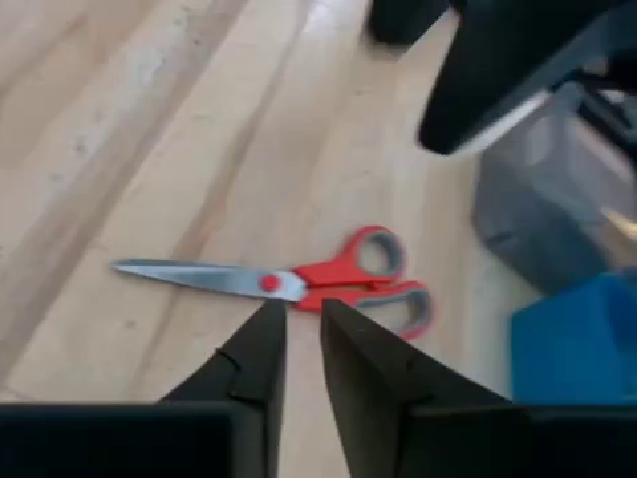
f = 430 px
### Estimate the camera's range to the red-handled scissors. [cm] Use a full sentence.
The distance between the camera and the red-handled scissors comes out to 24.7 cm.

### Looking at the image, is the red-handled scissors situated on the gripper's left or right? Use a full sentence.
Compared with the jaws, the red-handled scissors are off to the right.

